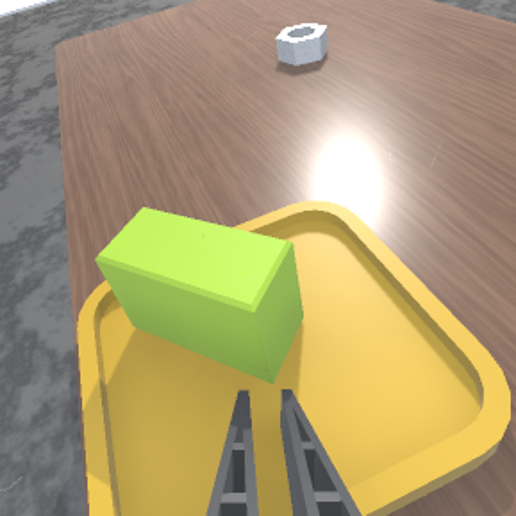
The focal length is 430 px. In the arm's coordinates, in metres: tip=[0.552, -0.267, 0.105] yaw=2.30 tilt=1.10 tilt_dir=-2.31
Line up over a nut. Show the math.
Nut: pixel (302, 47)
Going straight down, the gripper lands at: (268, 420)
Offset right in the picture ~ 0.052 m
Offset up in the picture ~ 0.292 m
Picture right, in the arm's axes = (cos(yaw), sin(yaw)) = (cos(2.30), sin(2.30)) = (-0.666, 0.746)
Picture up, in the arm's axes = (-sin(yaw), cos(yaw)) = (-0.746, -0.666)
Move = offset right * picture right + offset up * picture up = 0.052 * (-0.666, 0.746) + 0.292 * (-0.746, -0.666) = (-0.252, -0.156) m
Goal = tip + move = (0.552, -0.267) + (-0.252, -0.156) = (0.300, -0.423) m
Length of the move = sqrt((-0.252)**2 + (-0.156)**2) = 0.296 m
Lined up before moving (within 0.02 m)? 0.296 >= 0.02, so no
